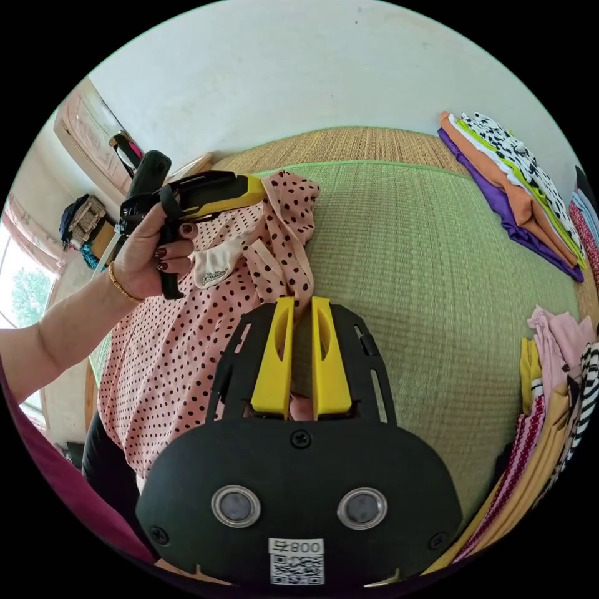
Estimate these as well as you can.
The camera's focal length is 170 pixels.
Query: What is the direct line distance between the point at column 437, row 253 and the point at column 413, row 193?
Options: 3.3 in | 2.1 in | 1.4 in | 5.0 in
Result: 5.0 in
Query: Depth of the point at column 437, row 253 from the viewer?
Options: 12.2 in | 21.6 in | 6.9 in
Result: 6.9 in
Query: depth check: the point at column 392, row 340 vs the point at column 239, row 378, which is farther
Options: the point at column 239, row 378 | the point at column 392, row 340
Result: the point at column 392, row 340
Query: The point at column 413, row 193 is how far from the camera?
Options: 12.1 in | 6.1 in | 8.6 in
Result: 8.6 in
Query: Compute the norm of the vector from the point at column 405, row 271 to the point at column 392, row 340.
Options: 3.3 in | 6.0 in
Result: 3.3 in
